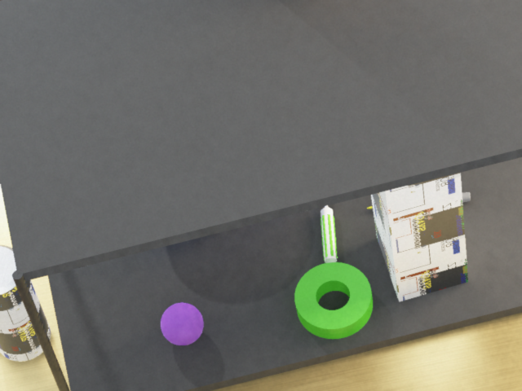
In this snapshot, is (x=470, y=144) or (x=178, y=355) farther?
(x=178, y=355)

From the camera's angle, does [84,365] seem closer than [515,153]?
No

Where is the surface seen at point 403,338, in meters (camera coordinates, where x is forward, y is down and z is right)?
(2.067, 0.133, 0.132)

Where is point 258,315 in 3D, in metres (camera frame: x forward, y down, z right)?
(2.092, 0.113, -0.003)

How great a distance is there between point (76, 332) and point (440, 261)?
1.152ft

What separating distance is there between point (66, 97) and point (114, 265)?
0.263 m

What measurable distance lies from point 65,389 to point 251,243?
0.250 meters

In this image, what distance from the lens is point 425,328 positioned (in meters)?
2.064

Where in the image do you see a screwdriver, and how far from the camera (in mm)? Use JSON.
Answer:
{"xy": [328, 235], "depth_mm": 2116}

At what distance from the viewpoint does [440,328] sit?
2.067 metres

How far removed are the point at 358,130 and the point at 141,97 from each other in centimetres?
19.2

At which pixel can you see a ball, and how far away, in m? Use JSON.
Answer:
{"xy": [182, 323], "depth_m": 2.053}

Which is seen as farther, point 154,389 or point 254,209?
point 154,389

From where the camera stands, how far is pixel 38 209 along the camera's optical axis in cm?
186.8

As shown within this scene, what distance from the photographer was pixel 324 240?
6.938 ft

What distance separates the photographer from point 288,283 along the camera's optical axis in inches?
82.94

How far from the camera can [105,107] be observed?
1916 millimetres

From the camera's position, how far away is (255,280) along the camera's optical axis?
6.930ft

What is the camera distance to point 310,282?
2082 millimetres
